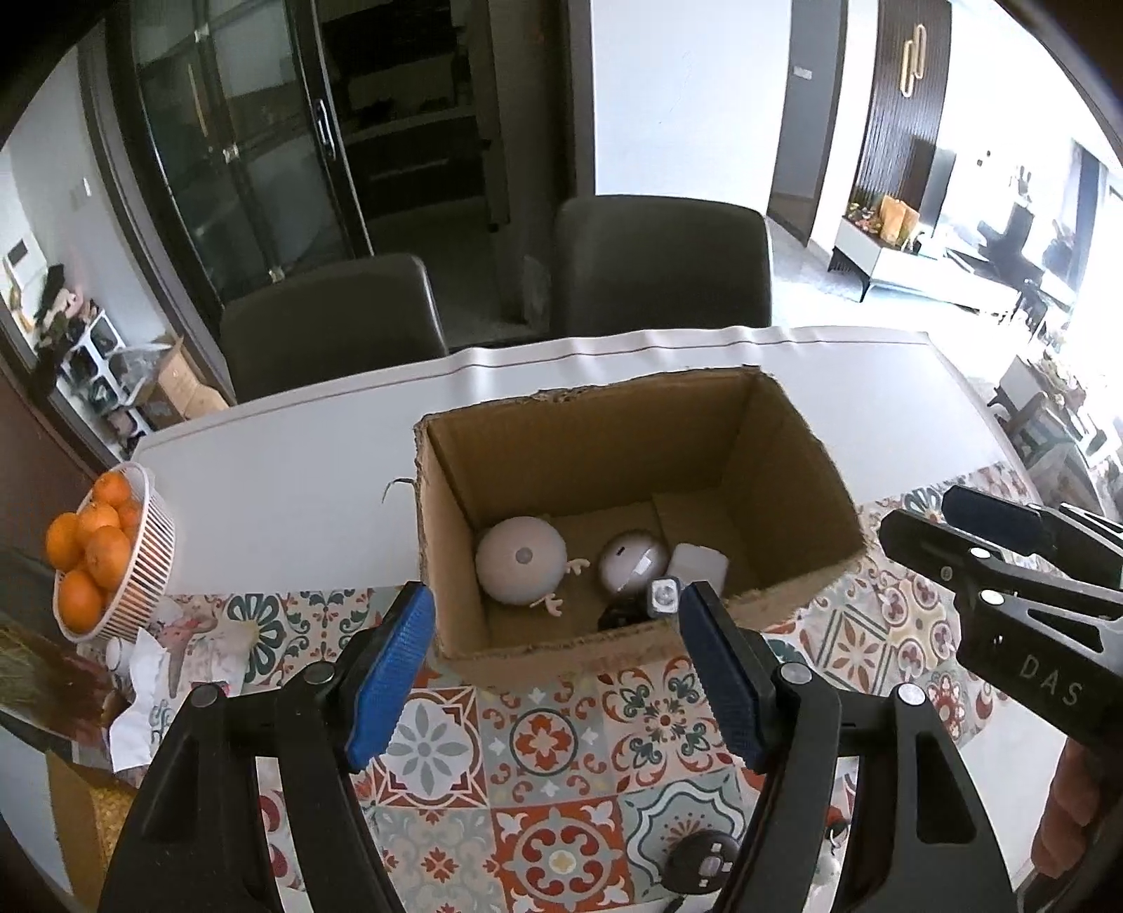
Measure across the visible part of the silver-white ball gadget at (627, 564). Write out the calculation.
True size: about 5.7 cm
Edges: (602, 586), (658, 539)
Apparent size = sqrt((658 - 602)^2 + (586 - 539)^2) = 73 px
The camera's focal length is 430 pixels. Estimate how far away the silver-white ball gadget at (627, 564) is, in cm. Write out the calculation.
Distance = focal length * true size / apparent size = 430 * 5.7 / 73 = 33.6 cm
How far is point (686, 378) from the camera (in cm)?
26.1
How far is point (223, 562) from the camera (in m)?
0.363
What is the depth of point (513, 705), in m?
0.291
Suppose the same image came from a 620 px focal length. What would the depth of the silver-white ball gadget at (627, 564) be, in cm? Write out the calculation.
Distance = focal length * true size / apparent size = 620 * 5.7 / 73 = 48.4 cm
